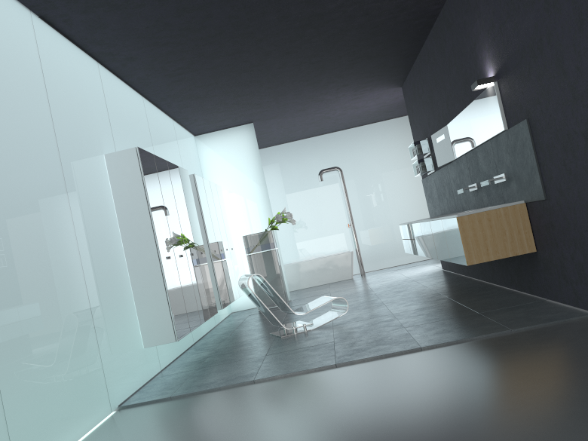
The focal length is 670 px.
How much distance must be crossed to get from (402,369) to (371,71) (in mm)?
7370

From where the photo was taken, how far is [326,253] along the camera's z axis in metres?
17.6

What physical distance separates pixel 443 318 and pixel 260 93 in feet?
18.7

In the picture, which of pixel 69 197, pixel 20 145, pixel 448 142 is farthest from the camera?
pixel 448 142

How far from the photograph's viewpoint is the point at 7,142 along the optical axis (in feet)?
16.5

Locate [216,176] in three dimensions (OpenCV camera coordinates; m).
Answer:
(-1.61, -0.91, 13.88)

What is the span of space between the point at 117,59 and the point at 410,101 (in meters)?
6.68

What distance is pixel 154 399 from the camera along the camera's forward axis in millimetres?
6156

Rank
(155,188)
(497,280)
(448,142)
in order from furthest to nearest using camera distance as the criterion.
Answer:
(448,142)
(497,280)
(155,188)

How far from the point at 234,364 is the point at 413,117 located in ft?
24.6

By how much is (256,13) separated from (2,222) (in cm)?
410

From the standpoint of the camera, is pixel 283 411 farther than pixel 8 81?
No

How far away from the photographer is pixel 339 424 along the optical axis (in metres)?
4.21

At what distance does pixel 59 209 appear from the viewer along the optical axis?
578 centimetres

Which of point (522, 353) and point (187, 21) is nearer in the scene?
point (522, 353)

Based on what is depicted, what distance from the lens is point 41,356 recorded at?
15.9 feet

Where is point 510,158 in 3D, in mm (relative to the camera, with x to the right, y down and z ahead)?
(2345, -670, 7373)

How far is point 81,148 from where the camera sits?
672 cm

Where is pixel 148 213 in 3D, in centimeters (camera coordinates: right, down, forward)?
(-162, -8, 738)

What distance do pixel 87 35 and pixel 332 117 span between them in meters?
8.91

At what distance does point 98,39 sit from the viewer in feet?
23.8

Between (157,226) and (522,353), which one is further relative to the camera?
(157,226)

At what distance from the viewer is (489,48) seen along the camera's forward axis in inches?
289
